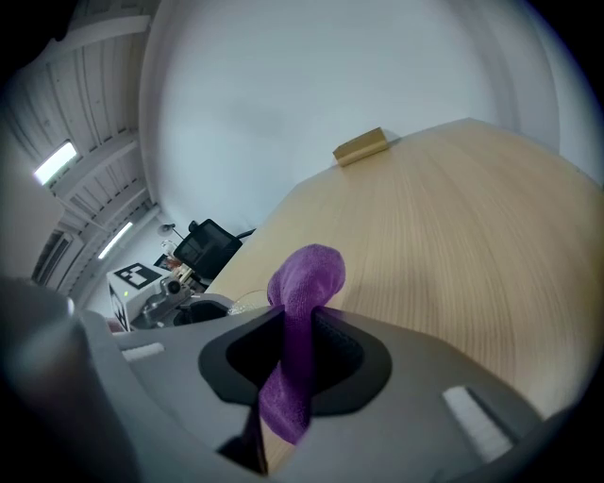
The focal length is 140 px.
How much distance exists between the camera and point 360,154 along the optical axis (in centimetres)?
52.2

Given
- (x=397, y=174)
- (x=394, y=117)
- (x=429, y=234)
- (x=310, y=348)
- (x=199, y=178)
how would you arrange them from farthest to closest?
(x=199, y=178) > (x=394, y=117) > (x=397, y=174) > (x=429, y=234) > (x=310, y=348)

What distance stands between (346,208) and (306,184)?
1.589 ft

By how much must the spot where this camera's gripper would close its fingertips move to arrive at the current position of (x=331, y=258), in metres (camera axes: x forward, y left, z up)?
(0.009, -0.033, 0.036)

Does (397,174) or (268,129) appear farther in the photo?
(268,129)

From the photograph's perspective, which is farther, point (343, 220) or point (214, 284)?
point (214, 284)

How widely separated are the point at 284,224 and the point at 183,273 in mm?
1321

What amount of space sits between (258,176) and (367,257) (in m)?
1.017

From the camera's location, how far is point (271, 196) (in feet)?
3.529

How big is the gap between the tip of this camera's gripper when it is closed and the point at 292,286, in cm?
1.8

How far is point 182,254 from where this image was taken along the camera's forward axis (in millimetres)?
1010

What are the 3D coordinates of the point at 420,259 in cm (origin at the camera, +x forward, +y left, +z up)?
(13.8, -14.2, -2.7)

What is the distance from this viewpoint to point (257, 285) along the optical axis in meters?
0.314

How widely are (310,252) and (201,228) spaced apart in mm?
1405

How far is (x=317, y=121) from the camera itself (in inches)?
23.00

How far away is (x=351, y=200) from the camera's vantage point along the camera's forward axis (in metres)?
0.339

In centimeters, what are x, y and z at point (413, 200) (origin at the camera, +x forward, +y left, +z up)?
(20.8, -19.9, 6.5)

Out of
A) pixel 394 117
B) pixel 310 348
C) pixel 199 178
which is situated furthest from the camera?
pixel 199 178

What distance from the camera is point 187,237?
106.2 cm

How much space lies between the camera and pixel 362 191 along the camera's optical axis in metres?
0.339

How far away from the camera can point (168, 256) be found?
113.5 centimetres

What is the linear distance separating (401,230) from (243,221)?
1.501 metres

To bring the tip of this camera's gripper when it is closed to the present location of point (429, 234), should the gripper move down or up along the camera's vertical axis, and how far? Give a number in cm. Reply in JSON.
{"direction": "up", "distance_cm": 5.7}

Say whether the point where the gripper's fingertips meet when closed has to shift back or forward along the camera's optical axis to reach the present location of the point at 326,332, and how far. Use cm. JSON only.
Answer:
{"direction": "back", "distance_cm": 3.1}

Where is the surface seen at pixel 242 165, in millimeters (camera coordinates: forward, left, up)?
(972, 441, 545)

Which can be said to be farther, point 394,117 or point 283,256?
point 394,117
